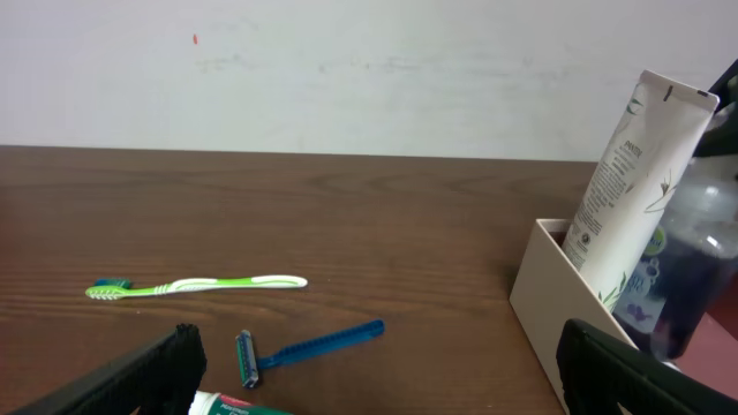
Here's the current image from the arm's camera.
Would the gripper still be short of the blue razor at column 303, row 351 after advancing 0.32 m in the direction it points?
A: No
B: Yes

A: No

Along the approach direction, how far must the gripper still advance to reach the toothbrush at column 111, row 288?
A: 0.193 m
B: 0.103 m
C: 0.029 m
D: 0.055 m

A: 0.193 m

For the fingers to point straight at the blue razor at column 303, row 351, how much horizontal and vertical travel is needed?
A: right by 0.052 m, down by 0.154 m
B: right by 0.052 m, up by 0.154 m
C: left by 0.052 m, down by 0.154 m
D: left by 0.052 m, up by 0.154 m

C: left by 0.052 m, down by 0.154 m

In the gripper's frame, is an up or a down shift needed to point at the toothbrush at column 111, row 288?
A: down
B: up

A: down

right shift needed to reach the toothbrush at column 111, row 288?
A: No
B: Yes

A: No

